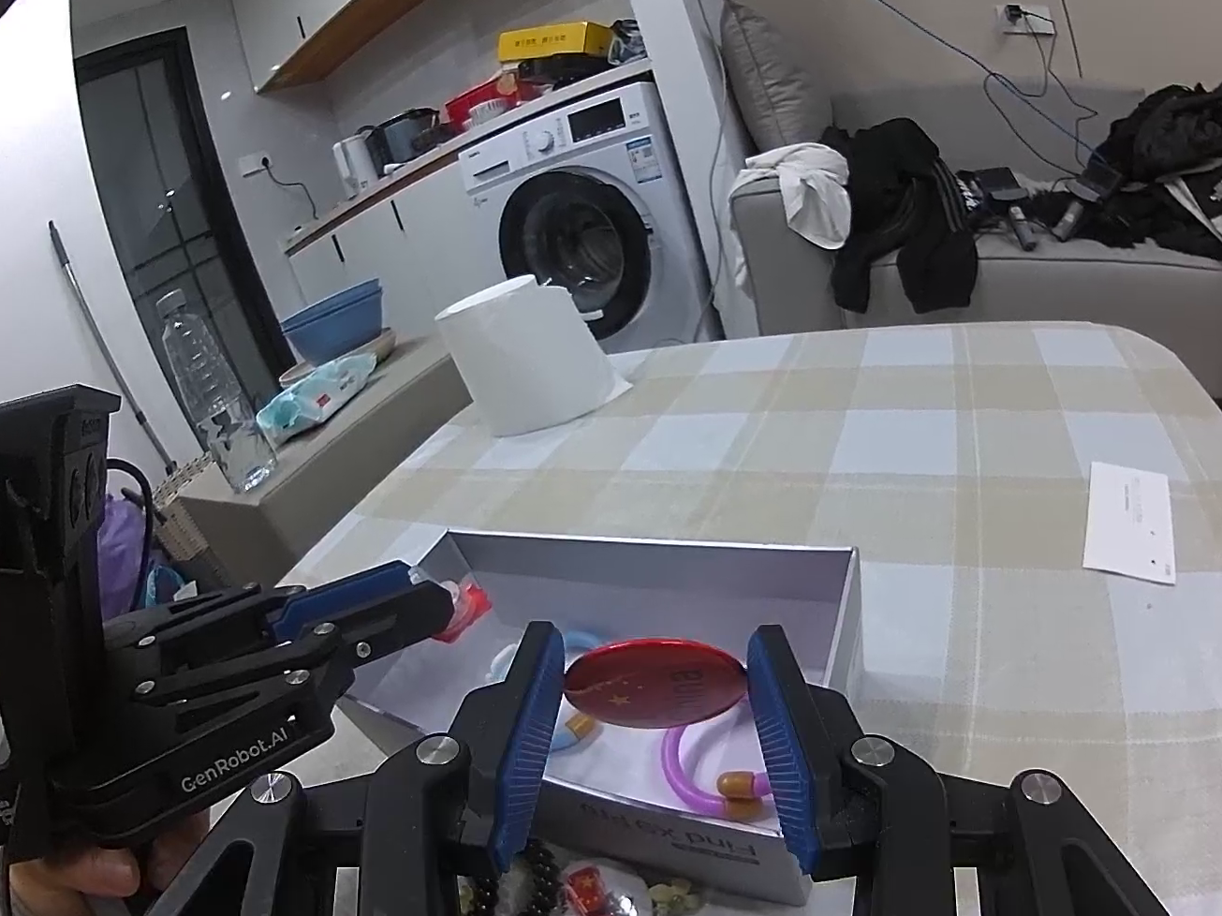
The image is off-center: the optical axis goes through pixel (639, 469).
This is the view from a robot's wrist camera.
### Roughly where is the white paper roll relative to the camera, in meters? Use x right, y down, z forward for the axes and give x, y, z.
(-0.115, -0.123, 0.454)

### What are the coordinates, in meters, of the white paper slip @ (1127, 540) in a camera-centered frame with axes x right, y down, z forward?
(0.220, 0.024, 0.204)

